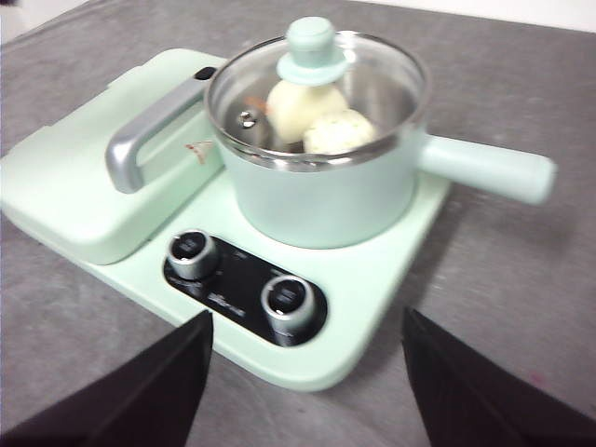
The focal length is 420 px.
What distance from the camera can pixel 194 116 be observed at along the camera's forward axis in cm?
37.2

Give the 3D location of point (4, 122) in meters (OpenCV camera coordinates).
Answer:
(-0.414, -0.137, 0.578)

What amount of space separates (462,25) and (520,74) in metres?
0.15

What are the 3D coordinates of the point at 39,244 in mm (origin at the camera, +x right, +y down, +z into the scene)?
(-264, 22, 419)

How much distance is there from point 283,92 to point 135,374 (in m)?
0.28

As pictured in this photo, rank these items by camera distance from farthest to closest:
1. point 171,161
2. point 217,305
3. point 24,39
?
point 24,39, point 171,161, point 217,305

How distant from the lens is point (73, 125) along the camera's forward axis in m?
0.40

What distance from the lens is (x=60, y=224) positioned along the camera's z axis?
0.31 metres

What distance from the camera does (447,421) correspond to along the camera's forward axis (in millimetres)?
91

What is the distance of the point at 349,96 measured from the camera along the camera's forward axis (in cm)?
34.7

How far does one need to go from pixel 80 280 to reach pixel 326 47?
29.7 cm

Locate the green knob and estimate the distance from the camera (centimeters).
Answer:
(310, 46), 26.7 centimeters

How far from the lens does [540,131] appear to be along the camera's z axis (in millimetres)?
457

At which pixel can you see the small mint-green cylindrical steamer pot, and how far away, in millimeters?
(321, 200), 274 millimeters

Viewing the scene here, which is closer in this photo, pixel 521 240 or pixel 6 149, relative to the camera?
pixel 521 240

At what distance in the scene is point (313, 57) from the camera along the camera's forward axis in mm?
272

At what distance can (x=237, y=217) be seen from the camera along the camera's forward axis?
344 mm

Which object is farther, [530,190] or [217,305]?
[217,305]

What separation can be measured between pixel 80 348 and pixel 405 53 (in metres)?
0.34
